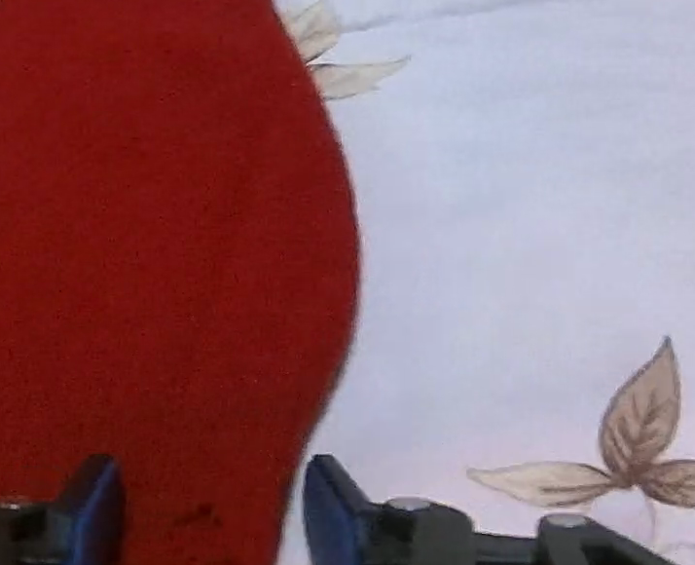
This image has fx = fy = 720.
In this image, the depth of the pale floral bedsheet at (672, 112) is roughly 0.236 m.
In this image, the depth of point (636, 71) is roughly 0.252 m.
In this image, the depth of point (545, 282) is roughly 0.185 m.
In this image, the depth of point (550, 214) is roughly 0.201 m.
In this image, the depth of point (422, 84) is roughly 0.243 m.
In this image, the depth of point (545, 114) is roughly 0.232 m.
